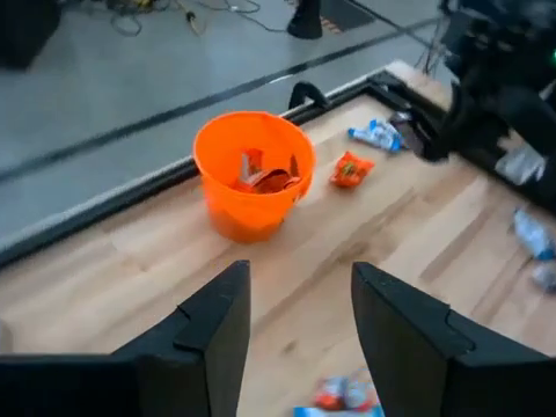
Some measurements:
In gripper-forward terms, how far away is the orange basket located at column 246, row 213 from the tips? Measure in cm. 31.7
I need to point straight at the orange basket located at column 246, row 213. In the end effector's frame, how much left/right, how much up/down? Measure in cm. left: 3.8; down: 9.7
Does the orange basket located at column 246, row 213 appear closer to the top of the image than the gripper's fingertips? yes
